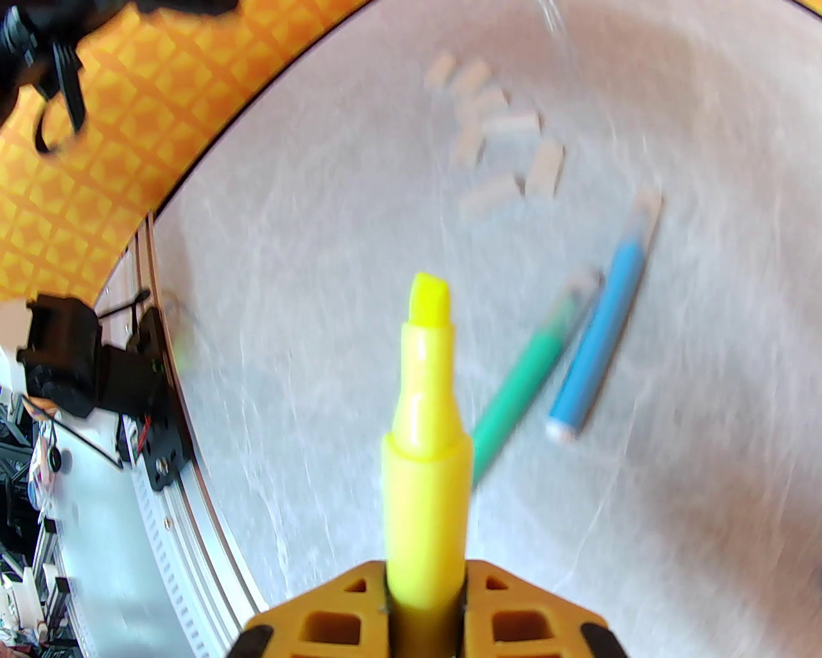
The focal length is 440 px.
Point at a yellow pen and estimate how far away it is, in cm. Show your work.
Position in the image: (426, 448)
Edges: (383, 465), (472, 465)
Size in pixels = 472 − 383 = 89 px
Real size ≈ 1.5 cm
Depth = focal length × real size / size in pixels = 440 × 1.5 / 89 = 7.4 cm
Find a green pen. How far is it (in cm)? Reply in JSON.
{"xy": [552, 337], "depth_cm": 19.5}
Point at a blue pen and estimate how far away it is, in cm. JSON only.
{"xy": [589, 366], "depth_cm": 17.9}
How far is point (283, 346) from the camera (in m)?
0.28
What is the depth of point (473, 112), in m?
0.27
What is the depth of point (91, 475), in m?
0.40
